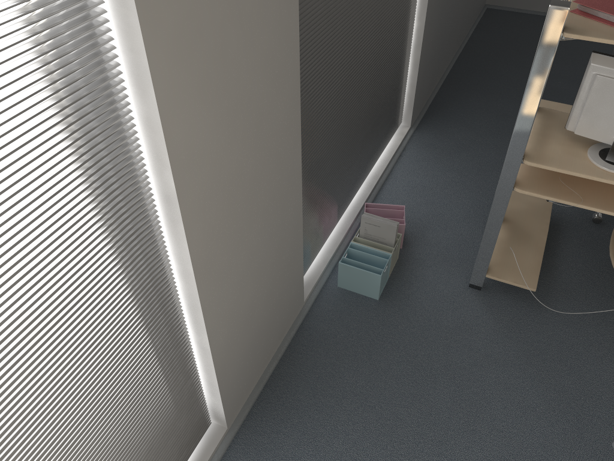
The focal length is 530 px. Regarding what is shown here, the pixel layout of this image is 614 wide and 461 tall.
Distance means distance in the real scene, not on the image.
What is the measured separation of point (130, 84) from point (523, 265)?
2.40m

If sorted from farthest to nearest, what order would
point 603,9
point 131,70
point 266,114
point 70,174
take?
point 603,9
point 266,114
point 131,70
point 70,174

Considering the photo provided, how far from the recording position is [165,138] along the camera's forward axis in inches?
53.7

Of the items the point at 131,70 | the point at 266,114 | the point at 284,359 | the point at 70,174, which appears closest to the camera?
the point at 70,174

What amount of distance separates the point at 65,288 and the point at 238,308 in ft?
2.95

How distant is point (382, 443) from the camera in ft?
7.71

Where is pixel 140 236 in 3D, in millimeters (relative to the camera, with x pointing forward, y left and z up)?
(1494, 469, -16)

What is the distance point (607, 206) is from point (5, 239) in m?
2.38

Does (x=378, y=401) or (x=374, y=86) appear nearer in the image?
(x=378, y=401)

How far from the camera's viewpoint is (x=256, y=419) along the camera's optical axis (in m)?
2.44

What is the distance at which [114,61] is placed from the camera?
1225mm

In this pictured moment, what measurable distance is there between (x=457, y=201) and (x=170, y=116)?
264 cm

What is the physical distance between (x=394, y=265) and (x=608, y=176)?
1236 mm

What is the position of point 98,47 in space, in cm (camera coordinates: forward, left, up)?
(115, 45, 40)

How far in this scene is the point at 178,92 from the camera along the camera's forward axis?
136 cm

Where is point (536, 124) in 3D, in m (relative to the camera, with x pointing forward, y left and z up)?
(2.65, -1.14, 0.53)

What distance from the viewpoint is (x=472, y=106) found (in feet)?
15.0

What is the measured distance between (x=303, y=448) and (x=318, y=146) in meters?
1.40

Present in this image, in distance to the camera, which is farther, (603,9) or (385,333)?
(385,333)

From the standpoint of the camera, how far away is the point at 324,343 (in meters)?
2.75

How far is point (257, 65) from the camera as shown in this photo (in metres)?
1.70

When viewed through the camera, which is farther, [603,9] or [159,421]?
[603,9]

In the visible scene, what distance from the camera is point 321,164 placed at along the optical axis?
2732 mm
